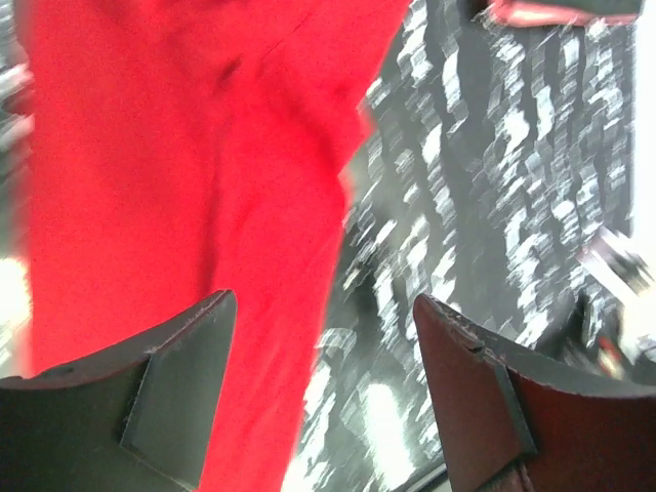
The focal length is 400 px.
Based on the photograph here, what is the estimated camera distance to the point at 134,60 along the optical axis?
25.1cm

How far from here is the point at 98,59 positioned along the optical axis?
0.24 m

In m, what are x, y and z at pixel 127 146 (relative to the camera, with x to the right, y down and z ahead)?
(-0.131, -0.067, 0.258)

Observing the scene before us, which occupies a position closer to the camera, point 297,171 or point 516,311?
point 297,171

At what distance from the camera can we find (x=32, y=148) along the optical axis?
237 millimetres

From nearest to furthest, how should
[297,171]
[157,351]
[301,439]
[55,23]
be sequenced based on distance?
1. [157,351]
2. [55,23]
3. [297,171]
4. [301,439]

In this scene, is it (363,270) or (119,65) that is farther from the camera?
(363,270)

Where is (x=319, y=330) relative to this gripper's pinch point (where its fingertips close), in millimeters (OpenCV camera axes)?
(-7, 54, 213)

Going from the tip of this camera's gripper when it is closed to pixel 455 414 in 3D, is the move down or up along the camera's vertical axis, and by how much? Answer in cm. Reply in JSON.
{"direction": "down", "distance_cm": 2.3}

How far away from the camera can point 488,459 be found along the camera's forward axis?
3.17 inches

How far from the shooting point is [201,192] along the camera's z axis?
282 mm

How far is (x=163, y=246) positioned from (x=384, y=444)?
1.033 ft

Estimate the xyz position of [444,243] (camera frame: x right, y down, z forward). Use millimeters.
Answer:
(121, -7, 422)

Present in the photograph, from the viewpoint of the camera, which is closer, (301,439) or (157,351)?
(157,351)

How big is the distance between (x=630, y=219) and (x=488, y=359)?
0.68 metres

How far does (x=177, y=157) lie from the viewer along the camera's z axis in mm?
271

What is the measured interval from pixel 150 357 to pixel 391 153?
0.32 m

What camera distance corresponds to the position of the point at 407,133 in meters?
0.38

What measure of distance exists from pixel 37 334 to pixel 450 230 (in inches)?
14.42

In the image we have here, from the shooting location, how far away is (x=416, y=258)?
16.02 inches

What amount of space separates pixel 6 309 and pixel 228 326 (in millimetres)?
196

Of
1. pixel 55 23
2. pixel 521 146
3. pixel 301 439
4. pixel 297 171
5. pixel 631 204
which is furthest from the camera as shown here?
pixel 631 204

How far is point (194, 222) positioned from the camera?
28.2 centimetres

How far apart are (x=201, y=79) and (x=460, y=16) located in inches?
10.54

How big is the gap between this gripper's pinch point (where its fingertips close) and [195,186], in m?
0.17

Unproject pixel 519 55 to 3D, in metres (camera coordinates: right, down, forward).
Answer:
(0.207, -0.212, 0.432)

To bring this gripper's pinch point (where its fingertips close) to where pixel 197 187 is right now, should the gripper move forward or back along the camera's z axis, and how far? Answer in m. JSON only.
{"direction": "forward", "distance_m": 0.131}
